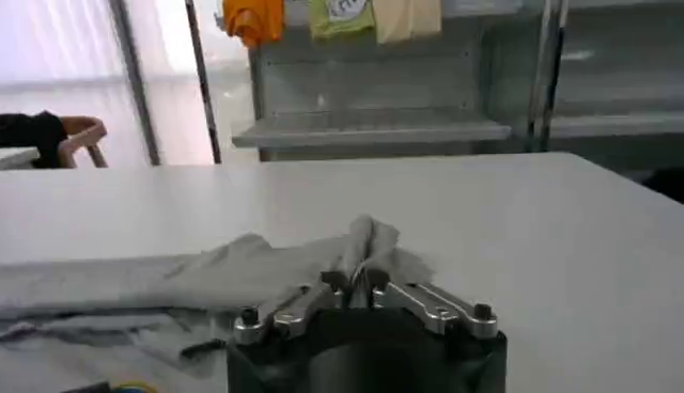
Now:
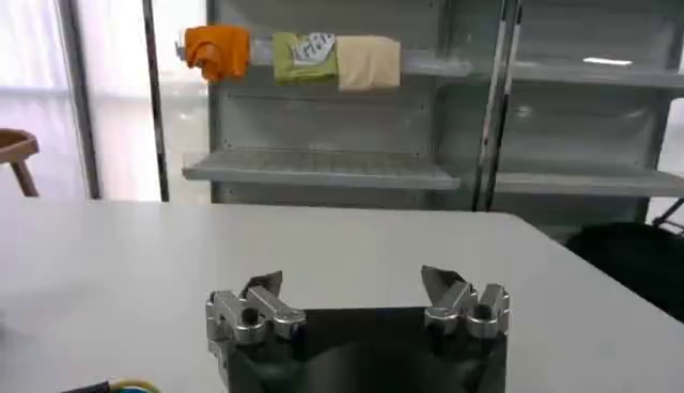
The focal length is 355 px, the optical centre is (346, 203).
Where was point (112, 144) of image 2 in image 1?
[167, 123]
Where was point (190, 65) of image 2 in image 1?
[230, 34]
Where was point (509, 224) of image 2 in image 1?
[568, 164]
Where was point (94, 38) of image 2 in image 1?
[140, 22]
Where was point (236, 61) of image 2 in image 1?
[273, 24]
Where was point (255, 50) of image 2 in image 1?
[291, 10]
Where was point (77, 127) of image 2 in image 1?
[135, 109]
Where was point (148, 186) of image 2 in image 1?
[202, 159]
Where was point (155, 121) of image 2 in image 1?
[204, 97]
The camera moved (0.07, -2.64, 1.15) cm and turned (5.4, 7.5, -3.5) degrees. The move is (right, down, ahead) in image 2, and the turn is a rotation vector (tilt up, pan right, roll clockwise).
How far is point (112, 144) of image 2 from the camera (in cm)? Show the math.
Match in image 1: (167, 123)
Lens distortion: small
With the camera's turn undone = (167, 123) rotated by (-5.4, -7.5, 3.5) degrees = (113, 140)
Disparity in y = 140 - 144 = -4 px, too small to triangulate
Depth ≈ 170.4 cm
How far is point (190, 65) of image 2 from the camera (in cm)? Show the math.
Match in image 1: (230, 34)
Lens distortion: small
With the camera's turn undone = (230, 34) rotated by (-5.4, -7.5, 3.5) degrees = (192, 58)
Disparity in y = 58 - 65 = -7 px, too small to triangulate
Depth ≈ 105.4 cm
